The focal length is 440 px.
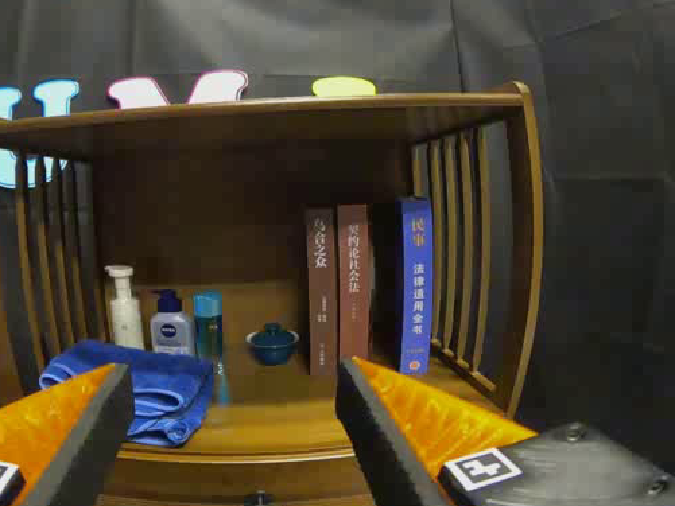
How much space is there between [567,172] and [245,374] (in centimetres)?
82.1

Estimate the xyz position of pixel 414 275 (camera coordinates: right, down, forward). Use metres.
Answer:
(0.098, 0.034, 0.557)

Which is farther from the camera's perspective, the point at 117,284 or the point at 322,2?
the point at 322,2

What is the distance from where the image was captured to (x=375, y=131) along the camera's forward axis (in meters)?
0.521

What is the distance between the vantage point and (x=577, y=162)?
2.873 feet

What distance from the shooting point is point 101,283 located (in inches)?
24.70

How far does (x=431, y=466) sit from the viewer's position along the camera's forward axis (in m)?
0.087

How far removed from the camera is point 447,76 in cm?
105.3

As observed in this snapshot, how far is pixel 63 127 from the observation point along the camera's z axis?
1.057 ft

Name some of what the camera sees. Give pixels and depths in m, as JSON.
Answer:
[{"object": "shallow wooden drawer", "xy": [236, 479], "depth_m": 0.387}, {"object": "folded blue towel", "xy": [148, 385], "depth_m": 0.424}, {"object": "brown wooden cabinet", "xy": [253, 417], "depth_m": 0.471}]

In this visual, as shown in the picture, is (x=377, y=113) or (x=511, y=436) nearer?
(x=511, y=436)

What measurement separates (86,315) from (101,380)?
546mm

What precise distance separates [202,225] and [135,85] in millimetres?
518

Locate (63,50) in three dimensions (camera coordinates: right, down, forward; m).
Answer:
(-0.668, -0.577, 0.835)

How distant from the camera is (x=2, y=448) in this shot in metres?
0.072

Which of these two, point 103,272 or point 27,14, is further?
point 27,14

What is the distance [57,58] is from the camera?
2.738 feet

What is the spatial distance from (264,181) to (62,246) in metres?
0.335
